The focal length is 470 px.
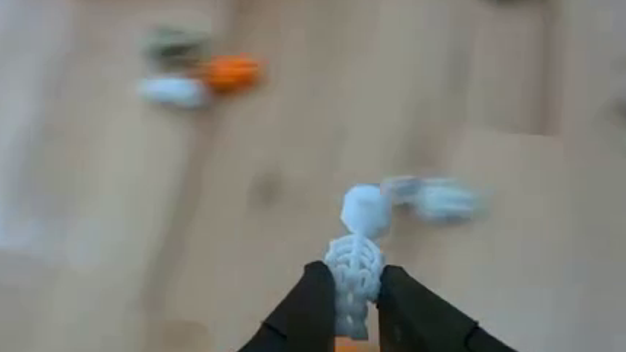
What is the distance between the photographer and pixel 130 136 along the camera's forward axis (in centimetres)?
25.5

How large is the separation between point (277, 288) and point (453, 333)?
143 millimetres

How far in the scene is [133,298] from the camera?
217mm

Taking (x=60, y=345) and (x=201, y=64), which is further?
(x=201, y=64)

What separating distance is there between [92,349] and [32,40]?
200mm

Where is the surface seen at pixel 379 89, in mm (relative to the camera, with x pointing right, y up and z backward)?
(33, 43, -239)

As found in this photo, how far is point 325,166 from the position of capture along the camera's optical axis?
22.7 cm

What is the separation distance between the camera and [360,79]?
24.3 cm

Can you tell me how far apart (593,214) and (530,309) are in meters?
0.05

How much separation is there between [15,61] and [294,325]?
29.9 cm

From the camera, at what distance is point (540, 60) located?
0.23 meters

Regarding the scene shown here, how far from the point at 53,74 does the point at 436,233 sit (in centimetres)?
23.8

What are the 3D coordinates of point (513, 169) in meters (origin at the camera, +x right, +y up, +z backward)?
(0.089, 0.003, -0.210)

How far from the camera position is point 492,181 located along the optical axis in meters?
0.21

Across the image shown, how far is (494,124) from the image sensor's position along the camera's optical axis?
0.721 feet

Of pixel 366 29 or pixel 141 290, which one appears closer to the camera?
pixel 141 290

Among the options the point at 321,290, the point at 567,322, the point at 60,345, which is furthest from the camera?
the point at 60,345

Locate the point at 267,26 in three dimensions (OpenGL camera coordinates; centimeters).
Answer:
(-2.5, 8.3, -26.8)

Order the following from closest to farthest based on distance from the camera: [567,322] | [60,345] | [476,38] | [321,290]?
[321,290], [567,322], [60,345], [476,38]

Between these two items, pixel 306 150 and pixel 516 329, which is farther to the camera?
pixel 306 150

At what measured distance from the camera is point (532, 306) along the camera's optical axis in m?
0.18

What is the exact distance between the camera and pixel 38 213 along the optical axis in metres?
0.25

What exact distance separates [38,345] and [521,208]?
23.0 centimetres
